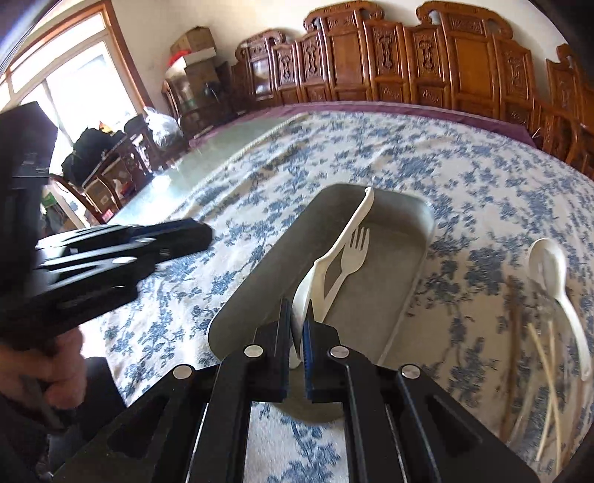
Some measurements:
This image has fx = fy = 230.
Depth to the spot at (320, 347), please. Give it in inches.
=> around 3.3 inches
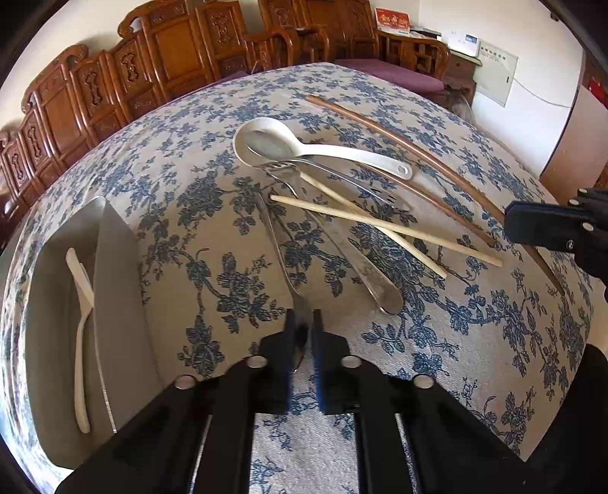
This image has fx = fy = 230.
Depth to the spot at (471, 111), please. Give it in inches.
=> around 42.5 inches
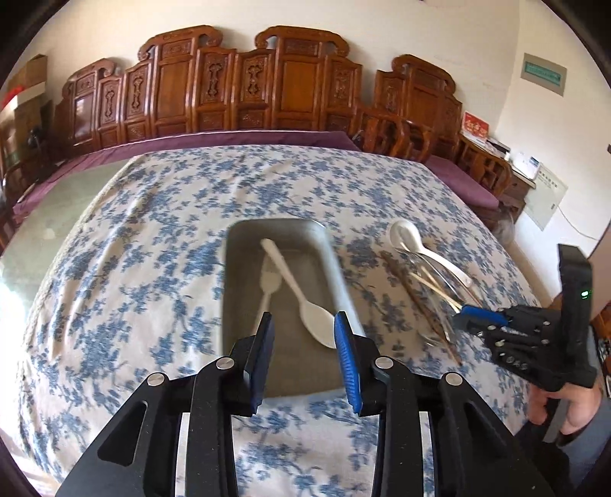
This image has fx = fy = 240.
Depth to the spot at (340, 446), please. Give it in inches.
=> around 6.5 inches
